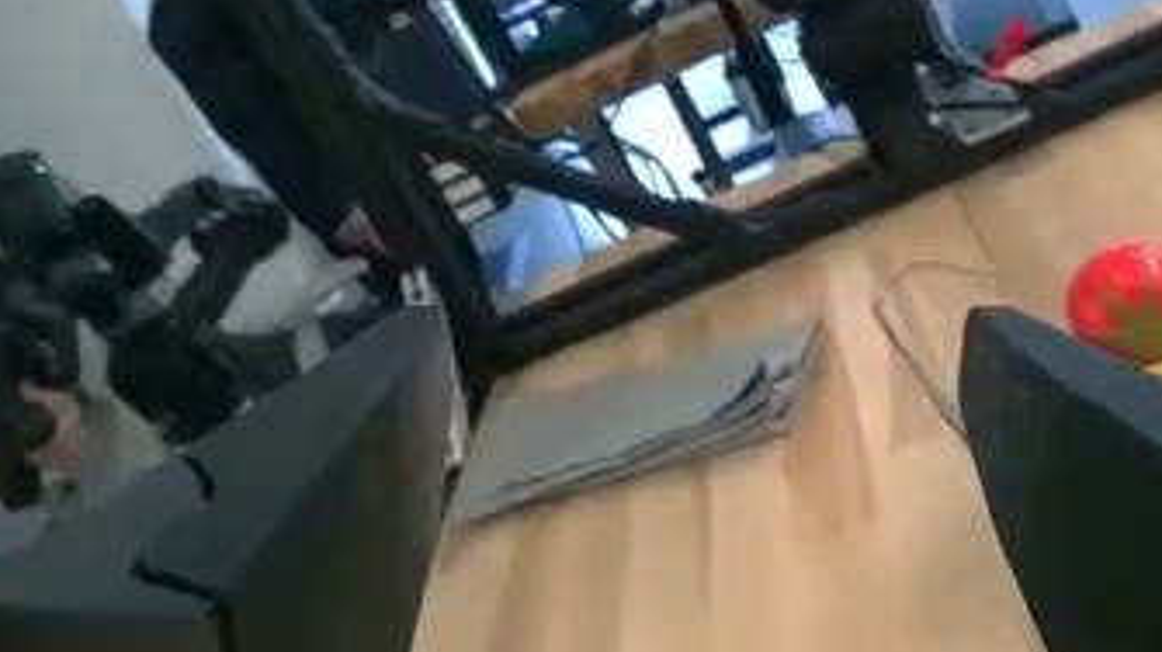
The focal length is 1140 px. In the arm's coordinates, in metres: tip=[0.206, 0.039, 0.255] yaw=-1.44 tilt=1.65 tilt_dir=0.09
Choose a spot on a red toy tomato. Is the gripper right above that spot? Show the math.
Red toy tomato: pixel (1132, 289)
Where the gripper would land: below the image
Offset right in the image ≈ 0.114 m
Offset up in the image ≈ 0.332 m
Image right, in the arm's axes = (cos(yaw), sin(yaw)) = (cos(-1.44), sin(-1.44)) = (0.130, -0.991)
Image up, in the arm's axes = (-sin(yaw), cos(yaw)) = (0.991, 0.130)
Move = offset right * image right + offset up * image up = 0.114 * (0.130, -0.991) + 0.332 * (0.991, 0.130) = (0.344, -0.070) m
Goal = tip + move = (0.206, 0.039) + (0.344, -0.070) = (0.550, -0.031) m
Length of the move = sqrt(0.344^2 + (-0.070)^2) = 0.351 m
Lined up (within 0.02 m)? 0.351 >= 0.02, so no
